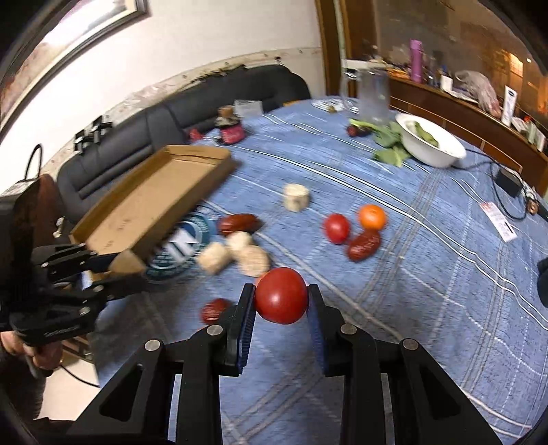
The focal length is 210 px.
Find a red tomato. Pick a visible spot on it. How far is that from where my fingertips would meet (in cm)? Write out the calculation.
Where the fingertips would meet: pixel (281, 293), depth ≈ 12.9 cm
Red tomato: pixel (281, 300), depth ≈ 10.4 cm
Ahead = object depth - fingertip depth = 10.4 - 12.9 = -2.5 cm
Right of the fingertips ≈ 0.0 cm
Down from the fingertips ≈ -0.4 cm
Straight-line distance = √(ahead² + right² + down²) = √((-2.5)² + 0.0² + (-0.4)²) = 2.5 cm
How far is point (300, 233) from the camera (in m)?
0.247
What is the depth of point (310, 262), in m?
0.219
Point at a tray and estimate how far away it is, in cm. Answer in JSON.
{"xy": [147, 202], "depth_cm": 33.0}
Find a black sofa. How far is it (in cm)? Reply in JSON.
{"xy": [171, 116], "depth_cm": 95.8}
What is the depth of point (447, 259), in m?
0.188
